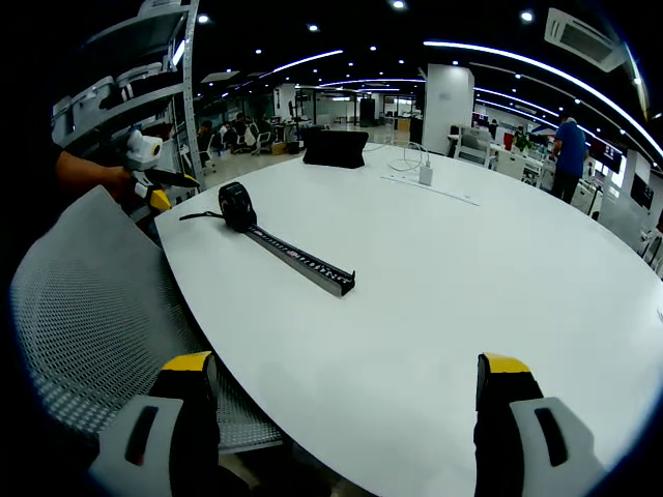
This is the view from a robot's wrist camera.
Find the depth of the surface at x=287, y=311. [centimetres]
24.1 centimetres
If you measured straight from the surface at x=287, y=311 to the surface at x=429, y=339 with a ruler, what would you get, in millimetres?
160 millimetres
